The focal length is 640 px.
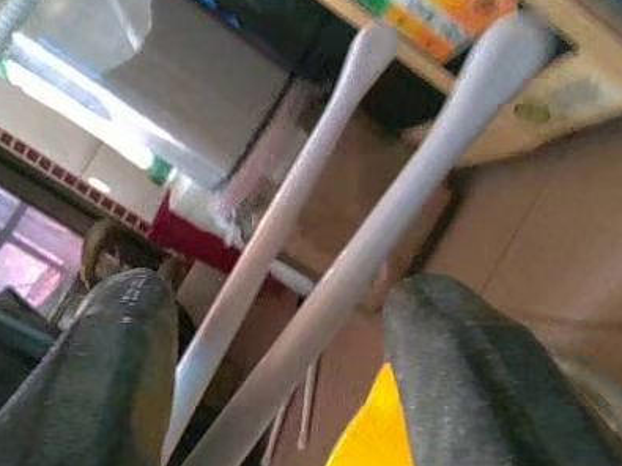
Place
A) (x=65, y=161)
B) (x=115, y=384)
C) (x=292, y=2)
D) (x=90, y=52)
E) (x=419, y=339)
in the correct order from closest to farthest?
(x=115, y=384), (x=419, y=339), (x=292, y=2), (x=90, y=52), (x=65, y=161)

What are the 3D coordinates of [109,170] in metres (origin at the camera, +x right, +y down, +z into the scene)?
(-0.280, -0.086, 0.854)

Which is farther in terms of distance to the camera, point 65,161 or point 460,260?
point 65,161

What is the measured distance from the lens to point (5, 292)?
47.7 cm

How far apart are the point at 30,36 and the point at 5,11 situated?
0.035 m

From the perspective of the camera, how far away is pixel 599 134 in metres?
0.361

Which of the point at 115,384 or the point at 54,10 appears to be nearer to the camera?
the point at 115,384

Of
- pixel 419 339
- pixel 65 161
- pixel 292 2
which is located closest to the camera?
pixel 419 339

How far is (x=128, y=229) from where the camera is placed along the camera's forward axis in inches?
34.23

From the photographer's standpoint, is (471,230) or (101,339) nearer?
(101,339)

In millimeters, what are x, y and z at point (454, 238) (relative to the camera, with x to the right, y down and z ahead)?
(96, 4, 443)

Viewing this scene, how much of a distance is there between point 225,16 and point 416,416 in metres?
0.410

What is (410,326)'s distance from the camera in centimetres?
9.3

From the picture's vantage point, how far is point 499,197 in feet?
1.373

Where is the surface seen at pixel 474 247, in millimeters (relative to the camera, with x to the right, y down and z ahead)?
(101, 10, 410)

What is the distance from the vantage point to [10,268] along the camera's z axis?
936 millimetres

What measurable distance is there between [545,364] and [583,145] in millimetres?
324

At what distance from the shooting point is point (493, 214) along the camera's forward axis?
0.412m

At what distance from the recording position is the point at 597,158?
0.351m

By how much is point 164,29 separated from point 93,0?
5.2 cm

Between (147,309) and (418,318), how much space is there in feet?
0.126

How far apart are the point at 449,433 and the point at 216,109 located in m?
0.399

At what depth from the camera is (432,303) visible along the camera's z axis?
0.303ft
